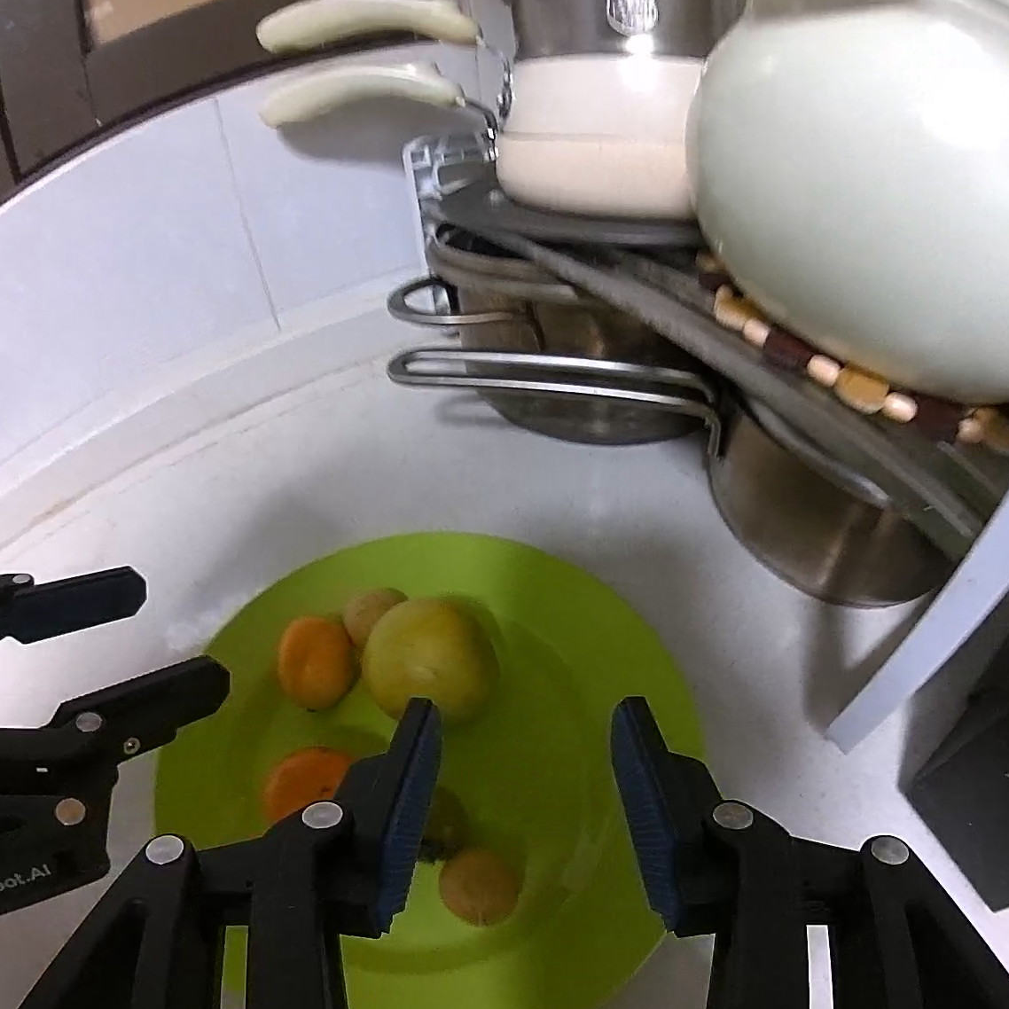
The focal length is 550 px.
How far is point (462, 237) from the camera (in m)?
0.264
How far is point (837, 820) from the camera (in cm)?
17.2
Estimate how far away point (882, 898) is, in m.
0.053
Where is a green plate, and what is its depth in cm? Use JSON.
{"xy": [607, 629], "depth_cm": 21.6}
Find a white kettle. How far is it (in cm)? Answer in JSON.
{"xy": [900, 222], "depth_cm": 8.3}
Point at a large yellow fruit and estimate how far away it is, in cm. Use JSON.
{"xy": [430, 656], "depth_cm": 18.0}
